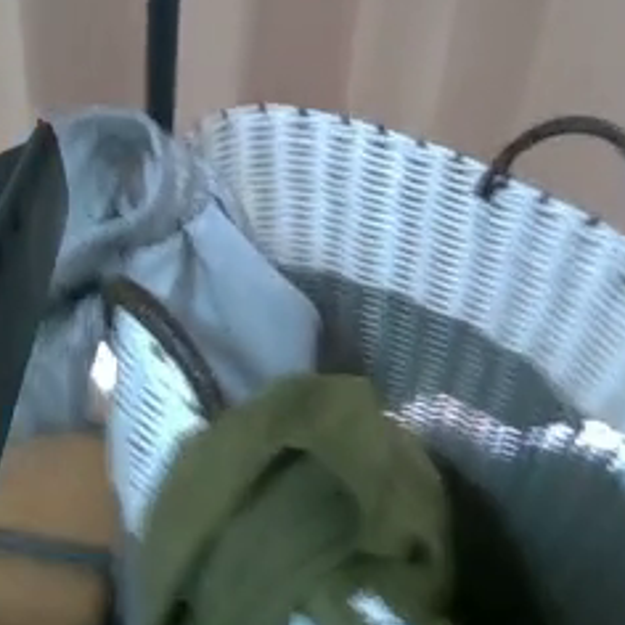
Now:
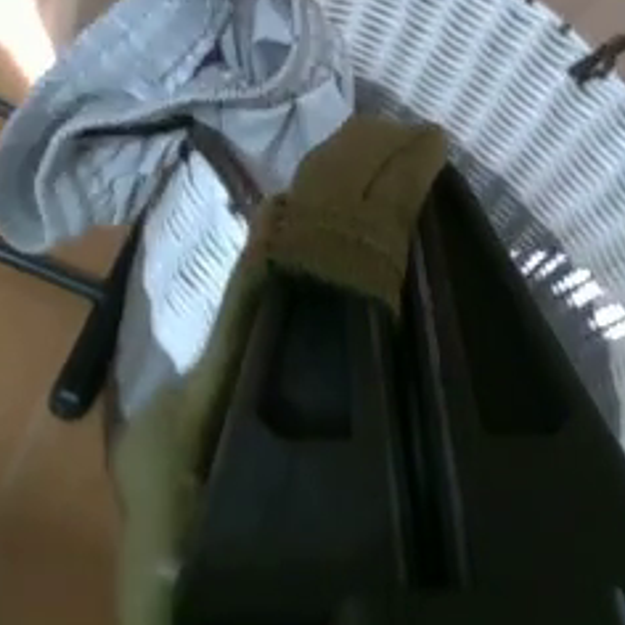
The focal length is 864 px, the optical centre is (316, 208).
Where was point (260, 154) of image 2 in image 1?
[173, 293]
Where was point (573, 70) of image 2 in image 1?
[478, 191]
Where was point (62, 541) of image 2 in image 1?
out of view
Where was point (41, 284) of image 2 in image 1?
[49, 561]
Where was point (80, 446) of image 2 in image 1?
out of view
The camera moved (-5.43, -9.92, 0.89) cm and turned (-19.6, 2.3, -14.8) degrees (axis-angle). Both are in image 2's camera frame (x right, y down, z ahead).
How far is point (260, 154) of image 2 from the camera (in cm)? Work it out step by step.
In image 1: (173, 293)
Lens distortion: small
Without the rotation = (173, 293) rotated by (19.6, -2.3, 14.8) degrees = (153, -51)
Parallax in y = -51 − 154 = -205 px
Pixels from centre = -51 − 208 = -259 px
Depth = (focal length × move down − pixels from centre × move ahead) ÷ parallax = (864 × (-9.92) − (-259) × 0.89) ÷ (-205) = (-8570.88 − (-230.51)) ÷ (-205) = -8340.37 ÷ (-205) = 40.7 cm
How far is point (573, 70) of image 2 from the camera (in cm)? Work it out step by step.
In image 1: (478, 191)
Lens distortion: small
Without the rotation = (478, 191) rotated by (19.6, -2.3, 14.8) degrees = (489, -73)
Parallax in y = -73 − 70 = -143 px
Pixels from centre = -73 − 208 = -281 px
Depth = (focal length × move down − pixels from centre × move ahead) ÷ parallax = (864 × (-9.92) − (-281) × 0.89) ÷ (-143) = (-8570.88 − (-250.09)) ÷ (-143) = -8320.79 ÷ (-143) = 58.2 cm
